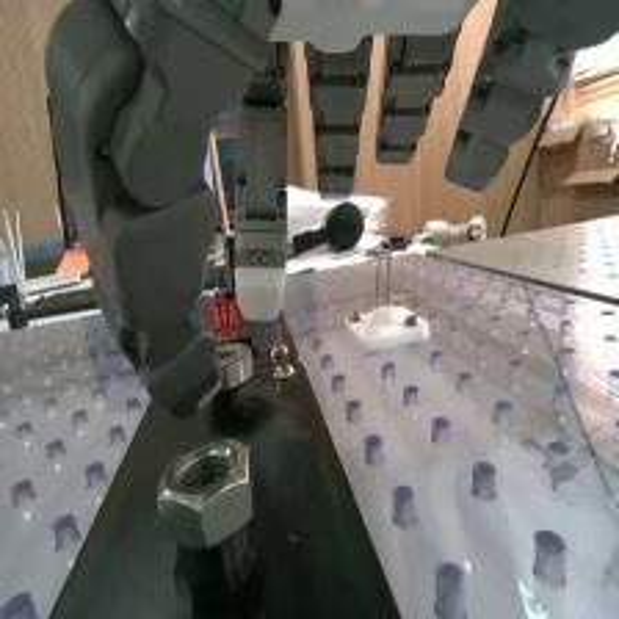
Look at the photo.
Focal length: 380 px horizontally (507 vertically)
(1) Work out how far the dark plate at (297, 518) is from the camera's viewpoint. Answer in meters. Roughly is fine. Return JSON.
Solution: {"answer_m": 0.09}
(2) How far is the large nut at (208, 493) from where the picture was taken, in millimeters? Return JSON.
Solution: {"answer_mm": 73}
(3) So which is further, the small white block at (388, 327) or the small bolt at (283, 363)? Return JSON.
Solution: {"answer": "small white block"}
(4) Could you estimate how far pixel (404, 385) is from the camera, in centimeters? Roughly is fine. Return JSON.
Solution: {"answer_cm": 16}
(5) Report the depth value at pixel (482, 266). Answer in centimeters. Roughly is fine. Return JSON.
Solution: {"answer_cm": 34}
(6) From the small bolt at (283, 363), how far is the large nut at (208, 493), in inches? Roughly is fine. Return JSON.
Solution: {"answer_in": 4}
